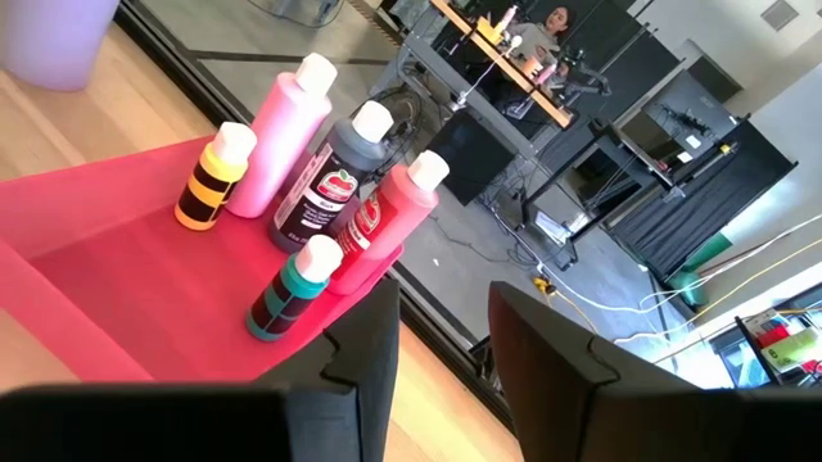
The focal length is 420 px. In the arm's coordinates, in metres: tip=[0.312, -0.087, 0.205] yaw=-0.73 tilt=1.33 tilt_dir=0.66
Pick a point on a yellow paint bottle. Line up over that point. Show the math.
Yellow paint bottle: at (221, 167)
Spot straight below the gripper: below the image
Error right in the image ≈ -0.083 m
Error up in the image ≈ 0.205 m
Image right, in the arm's axes = (cos(yaw), sin(yaw)) = (cos(-0.73), sin(-0.73)) = (0.745, -0.667)
Image up, in the arm's axes = (-sin(yaw), cos(yaw)) = (0.667, 0.745)
Move = error right × image right + error up × image up = -0.083 × (0.745, -0.667) + 0.205 × (0.667, 0.745) = (0.075, 0.208) m
Target = tip + move = (0.312, -0.087) + (0.075, 0.208) = (0.387, 0.121) m
Length of the move = √(0.075² + 0.208²) = 0.221 m
Lined up to begin with (within 0.02 m)? 0.221 ≥ 0.02, so no
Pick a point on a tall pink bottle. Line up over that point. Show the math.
Tall pink bottle: at (296, 109)
Spot straight below the gripper: below the image
Error right in the image ≈ -0.056 m
Error up in the image ≈ 0.244 m
Image right, in the arm's axes = (cos(yaw), sin(yaw)) = (cos(-0.73), sin(-0.73)) = (0.745, -0.667)
Image up, in the arm's axes = (-sin(yaw), cos(yaw)) = (0.667, 0.745)
Move = error right × image right + error up × image up = -0.056 × (0.745, -0.667) + 0.244 × (0.667, 0.745) = (0.121, 0.219) m
Target = tip + move = (0.312, -0.087) + (0.121, 0.219) = (0.433, 0.132) m
Length of the move = √(0.121² + 0.219²) = 0.250 m
Lined up to begin with (within 0.02 m)? 0.250 ≥ 0.02, so no
